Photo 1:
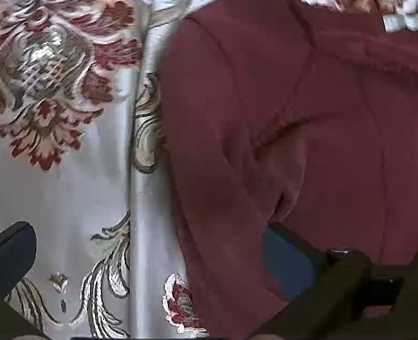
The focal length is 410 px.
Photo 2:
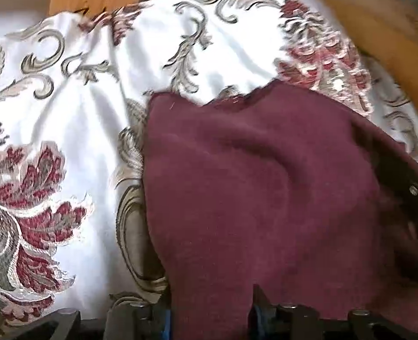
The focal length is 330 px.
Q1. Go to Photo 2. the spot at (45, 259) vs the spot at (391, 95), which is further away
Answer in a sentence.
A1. In terms of distance to the camera, between the spot at (45, 259) and the spot at (391, 95) the larger belongs to the spot at (391, 95).

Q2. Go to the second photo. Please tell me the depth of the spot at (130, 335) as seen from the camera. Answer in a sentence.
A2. The range from the camera to the spot at (130, 335) is 7.9 cm.

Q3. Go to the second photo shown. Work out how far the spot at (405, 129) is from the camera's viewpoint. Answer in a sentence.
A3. The estimated depth of the spot at (405, 129) from the camera is 35.4 cm.

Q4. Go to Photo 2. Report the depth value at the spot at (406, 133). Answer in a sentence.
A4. The image puts the spot at (406, 133) at a depth of 35.1 cm.

